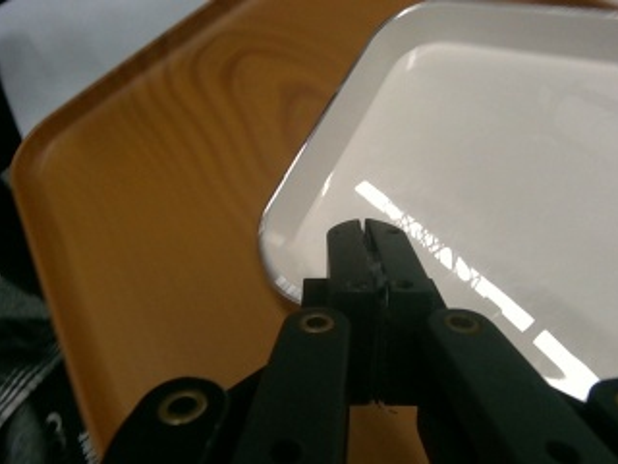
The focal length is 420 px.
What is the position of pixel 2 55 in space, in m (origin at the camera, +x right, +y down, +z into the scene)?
(-0.236, -0.137, 0.333)

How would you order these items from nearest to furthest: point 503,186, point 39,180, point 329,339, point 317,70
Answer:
point 329,339 → point 503,186 → point 317,70 → point 39,180

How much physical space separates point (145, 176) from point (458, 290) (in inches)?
6.48

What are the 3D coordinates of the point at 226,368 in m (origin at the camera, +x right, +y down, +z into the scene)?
(-0.031, 0.052, 0.161)

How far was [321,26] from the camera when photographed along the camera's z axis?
234 millimetres

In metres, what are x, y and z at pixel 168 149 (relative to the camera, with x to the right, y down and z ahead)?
(-0.074, -0.043, 0.225)

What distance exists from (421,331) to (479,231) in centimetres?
9.2

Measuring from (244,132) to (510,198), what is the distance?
12.9 cm

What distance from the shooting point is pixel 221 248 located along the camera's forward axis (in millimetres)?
186

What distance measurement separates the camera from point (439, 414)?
66 millimetres

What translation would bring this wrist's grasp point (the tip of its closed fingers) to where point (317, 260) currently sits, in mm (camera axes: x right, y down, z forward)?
(-10, 5, 57)

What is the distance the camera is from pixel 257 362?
158mm

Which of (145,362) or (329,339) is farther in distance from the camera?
(145,362)

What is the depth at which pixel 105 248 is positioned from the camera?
206 millimetres

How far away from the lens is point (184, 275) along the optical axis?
0.186 meters

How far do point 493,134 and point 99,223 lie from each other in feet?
0.622

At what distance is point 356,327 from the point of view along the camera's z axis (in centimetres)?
7.5

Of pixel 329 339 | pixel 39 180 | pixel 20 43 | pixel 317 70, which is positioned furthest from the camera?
pixel 20 43

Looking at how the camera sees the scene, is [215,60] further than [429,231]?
Yes

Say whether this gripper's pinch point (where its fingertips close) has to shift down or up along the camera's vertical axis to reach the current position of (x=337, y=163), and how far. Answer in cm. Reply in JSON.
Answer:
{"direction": "up", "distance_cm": 3.6}

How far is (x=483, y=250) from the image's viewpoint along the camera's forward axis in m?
0.144

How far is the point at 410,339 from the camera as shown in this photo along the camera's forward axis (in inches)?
2.91

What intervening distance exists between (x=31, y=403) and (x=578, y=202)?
27.8 cm

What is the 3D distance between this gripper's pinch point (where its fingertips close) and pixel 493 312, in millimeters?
49

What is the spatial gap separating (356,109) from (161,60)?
0.468 feet

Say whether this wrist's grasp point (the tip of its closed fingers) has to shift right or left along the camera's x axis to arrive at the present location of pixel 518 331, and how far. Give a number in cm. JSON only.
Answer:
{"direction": "right", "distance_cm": 4.8}

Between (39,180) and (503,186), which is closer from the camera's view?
(503,186)
